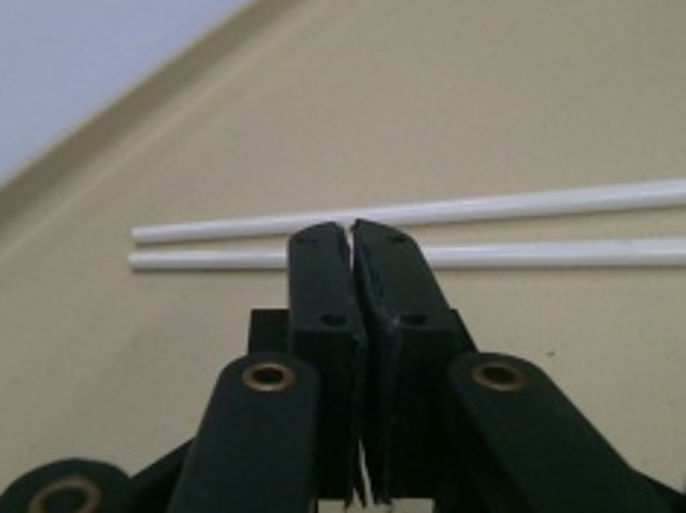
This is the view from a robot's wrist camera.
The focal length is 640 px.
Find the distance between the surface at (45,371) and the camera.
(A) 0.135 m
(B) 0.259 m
A
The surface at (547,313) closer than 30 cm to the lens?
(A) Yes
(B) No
A
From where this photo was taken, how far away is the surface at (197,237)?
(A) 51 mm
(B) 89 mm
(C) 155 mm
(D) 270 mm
C
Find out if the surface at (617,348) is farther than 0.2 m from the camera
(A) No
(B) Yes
A
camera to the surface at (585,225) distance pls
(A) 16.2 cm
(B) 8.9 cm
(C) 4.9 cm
A
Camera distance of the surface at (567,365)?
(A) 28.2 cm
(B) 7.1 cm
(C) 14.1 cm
C
